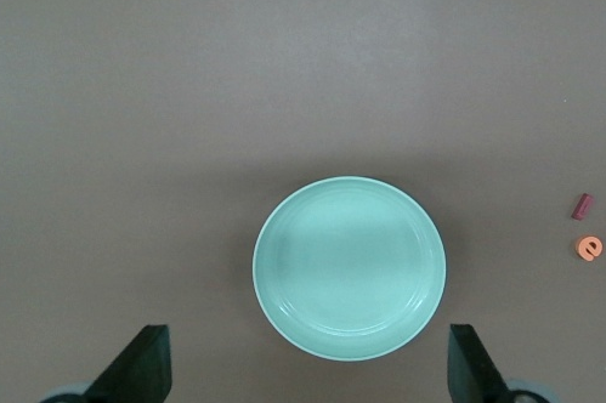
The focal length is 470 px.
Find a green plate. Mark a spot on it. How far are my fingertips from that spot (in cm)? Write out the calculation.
Where the fingertips would meet: at (310, 334), depth ≈ 16.4 cm
Green plate: at (349, 260), depth ≈ 49.8 cm
Ahead = object depth - fingertip depth = 49.8 - 16.4 = 33.4 cm
Right of the fingertips ≈ 2.0 cm
Down from the fingertips ≈ 4.7 cm
Distance = √(ahead² + right² + down²) = √(33.4² + 2.0² + 4.7²) = 33.8 cm
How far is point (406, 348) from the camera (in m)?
0.52
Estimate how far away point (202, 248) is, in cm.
50.2
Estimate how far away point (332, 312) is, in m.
0.50
